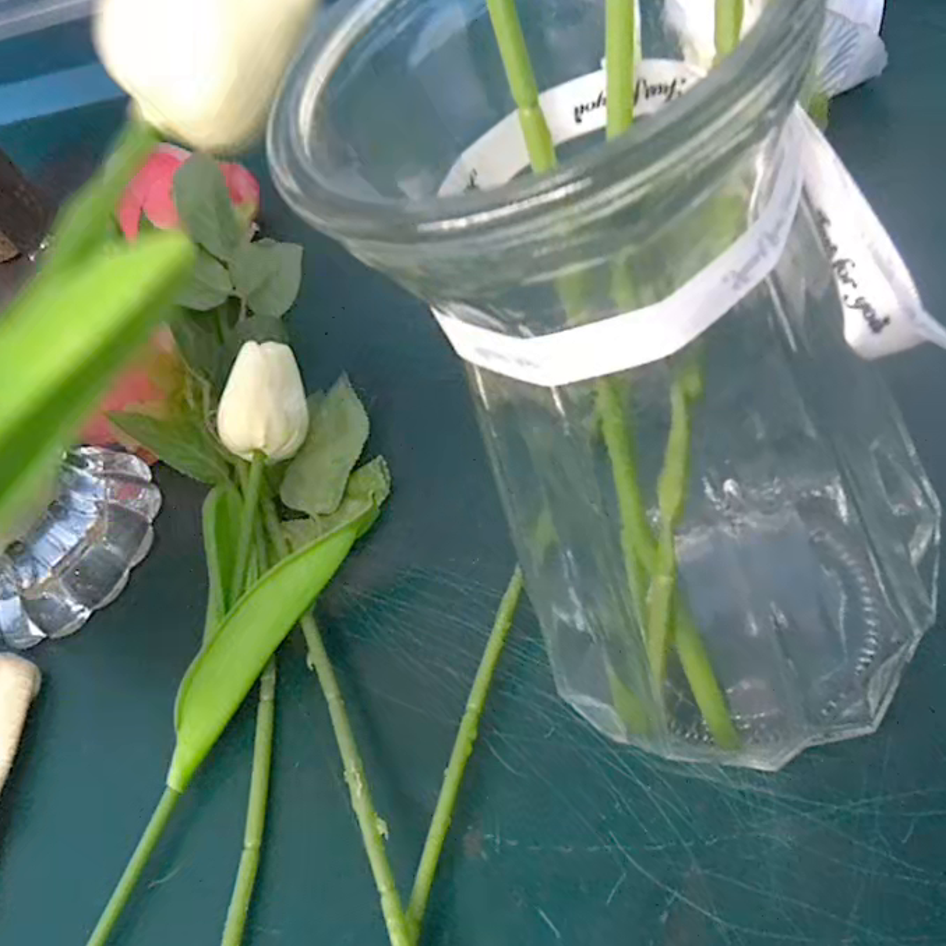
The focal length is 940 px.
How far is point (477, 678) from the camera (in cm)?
31.1
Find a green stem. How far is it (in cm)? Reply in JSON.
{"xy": [257, 809], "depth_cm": 31.5}
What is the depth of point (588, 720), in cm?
26.7
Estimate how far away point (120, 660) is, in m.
0.379
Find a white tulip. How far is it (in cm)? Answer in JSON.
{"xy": [265, 396], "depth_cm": 36.9}
